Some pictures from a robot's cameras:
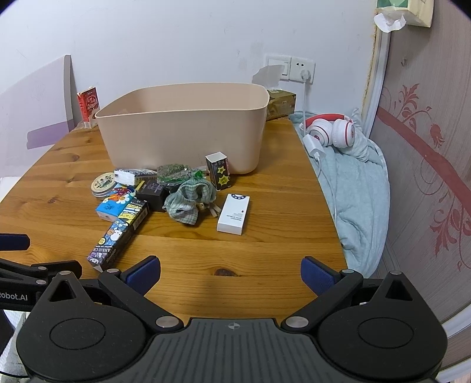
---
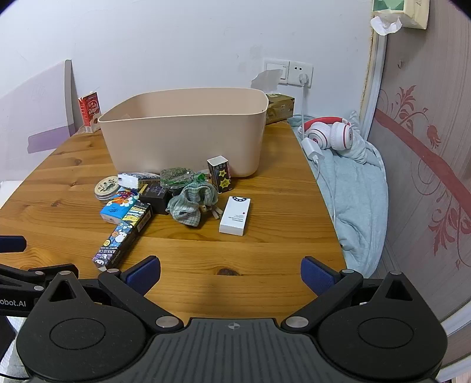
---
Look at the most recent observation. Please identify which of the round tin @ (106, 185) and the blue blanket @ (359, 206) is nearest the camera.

The round tin

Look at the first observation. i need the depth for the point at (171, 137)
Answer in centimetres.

~30.8 centimetres

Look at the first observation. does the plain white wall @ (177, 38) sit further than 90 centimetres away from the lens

No

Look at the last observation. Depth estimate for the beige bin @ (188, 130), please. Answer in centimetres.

~30.2 centimetres

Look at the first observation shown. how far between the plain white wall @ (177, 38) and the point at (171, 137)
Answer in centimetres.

~55.3 centimetres

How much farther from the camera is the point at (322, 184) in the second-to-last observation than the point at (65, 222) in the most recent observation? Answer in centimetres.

22.0 centimetres

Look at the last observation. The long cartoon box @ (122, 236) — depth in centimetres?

~25.1 centimetres

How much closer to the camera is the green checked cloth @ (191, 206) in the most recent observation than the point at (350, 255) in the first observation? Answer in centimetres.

19.9 centimetres

